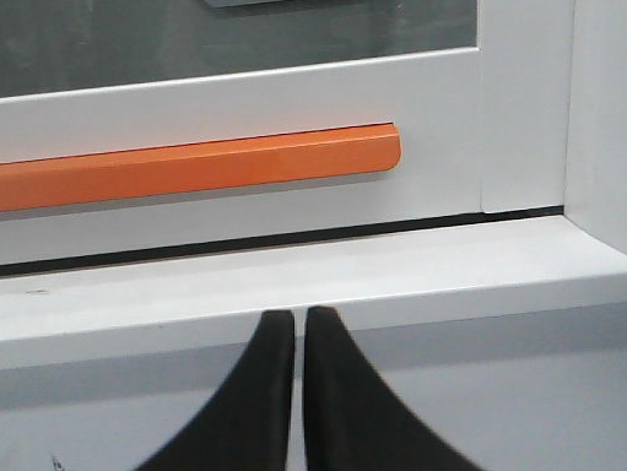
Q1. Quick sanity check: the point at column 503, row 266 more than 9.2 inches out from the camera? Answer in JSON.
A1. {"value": true}

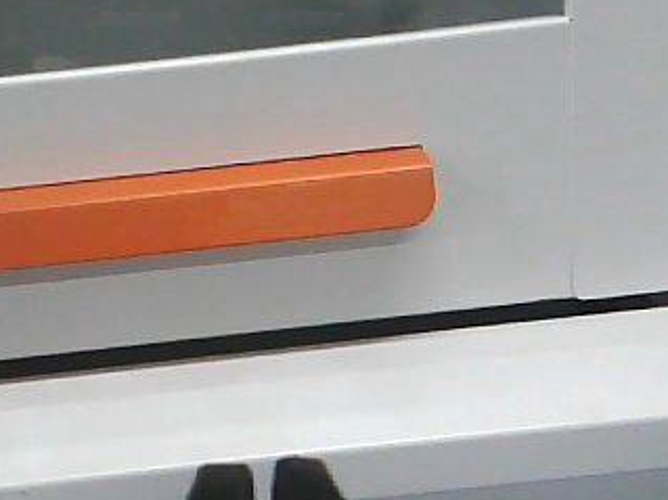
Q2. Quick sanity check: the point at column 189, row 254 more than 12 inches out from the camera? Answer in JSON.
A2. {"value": true}

